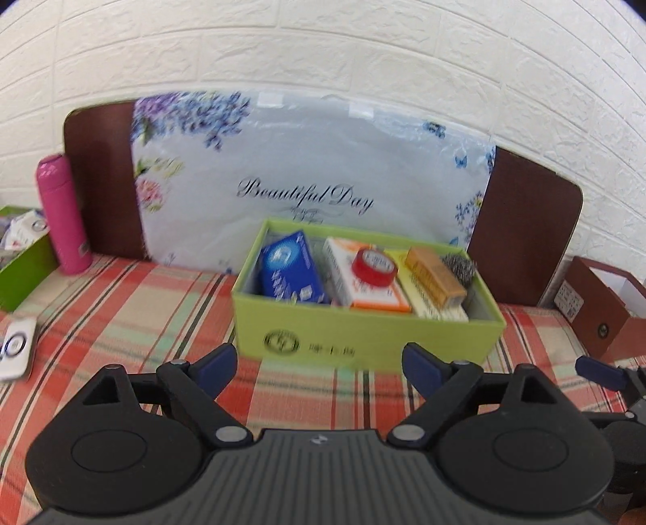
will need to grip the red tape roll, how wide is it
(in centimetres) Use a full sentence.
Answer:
The width of the red tape roll is 4.5 centimeters.
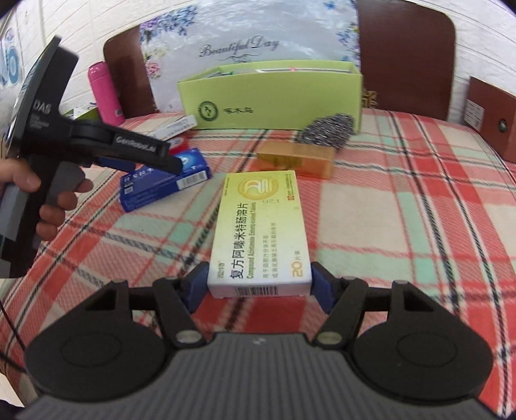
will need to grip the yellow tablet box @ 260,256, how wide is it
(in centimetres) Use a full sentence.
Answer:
The width of the yellow tablet box @ 260,256 is 5.6 centimeters.
